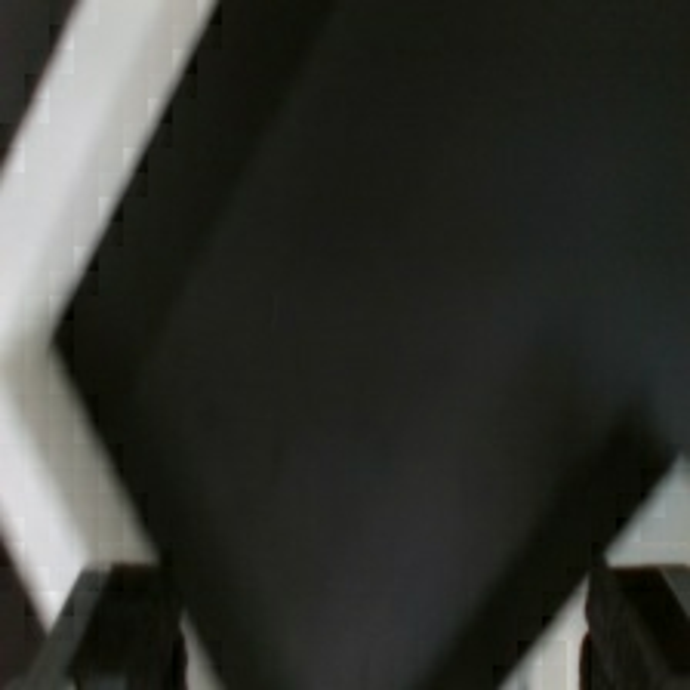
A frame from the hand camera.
Distance of the spot at (226,167) from the lens? Report lengths in inches.
Answer:
I'd say 7.8 in.
From the camera, how far is the spot at (167,519)? Report lengths in inches.
Answer:
8.3 in or so.
How far does the camera sit from the spot at (170,297)? Report lengths in inches.
Answer:
Estimated at 8.0 in.
Estimate, in the real 3D scene, the distance from the spot at (497,358) to the spot at (170,297). Report lengths in inches.
Answer:
My estimate is 5.3 in.
